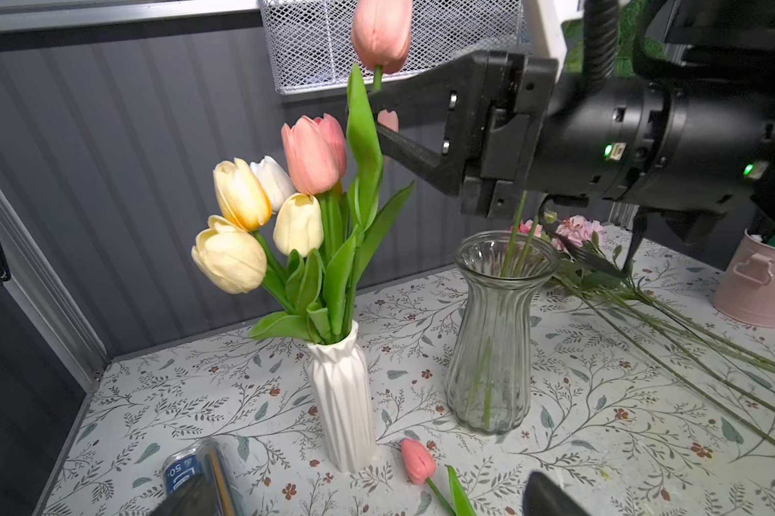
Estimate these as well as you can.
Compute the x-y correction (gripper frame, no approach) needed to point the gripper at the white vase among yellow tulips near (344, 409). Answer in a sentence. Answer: The gripper should go 20 millimeters left and 158 millimeters down.
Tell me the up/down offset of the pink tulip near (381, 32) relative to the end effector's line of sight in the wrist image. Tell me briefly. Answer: Estimate: 125 millimeters up.
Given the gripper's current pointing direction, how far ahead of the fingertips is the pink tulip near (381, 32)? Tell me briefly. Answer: 160 millimeters more.
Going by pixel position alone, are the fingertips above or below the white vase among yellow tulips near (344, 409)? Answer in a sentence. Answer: In the 2D image, the fingertips are below the white vase among yellow tulips near (344, 409).
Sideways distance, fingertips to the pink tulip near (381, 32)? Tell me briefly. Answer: 9 millimeters right, approximately.
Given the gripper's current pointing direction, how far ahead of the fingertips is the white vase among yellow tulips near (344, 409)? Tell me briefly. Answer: Approx. 192 millimeters.
